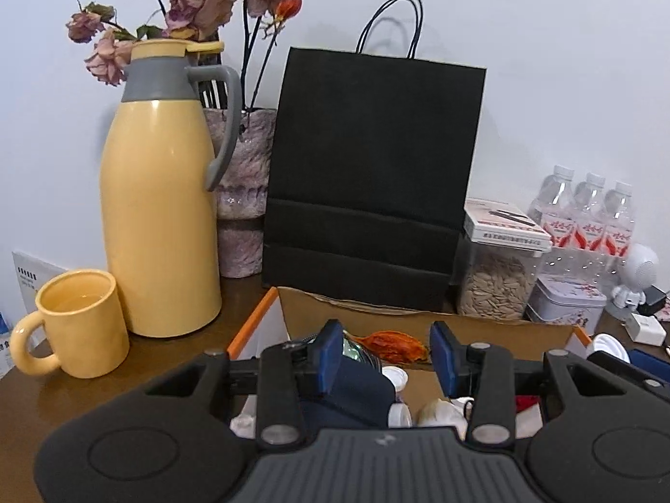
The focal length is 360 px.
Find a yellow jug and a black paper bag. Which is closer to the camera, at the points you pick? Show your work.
Yellow jug: at (162, 171), depth ≈ 28.7 cm
Black paper bag: at (374, 138), depth ≈ 42.2 cm
Depths: 28.7 < 42.2
Closer to the camera: yellow jug
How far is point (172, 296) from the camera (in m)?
0.325
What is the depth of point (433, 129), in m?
0.408
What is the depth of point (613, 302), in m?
0.556
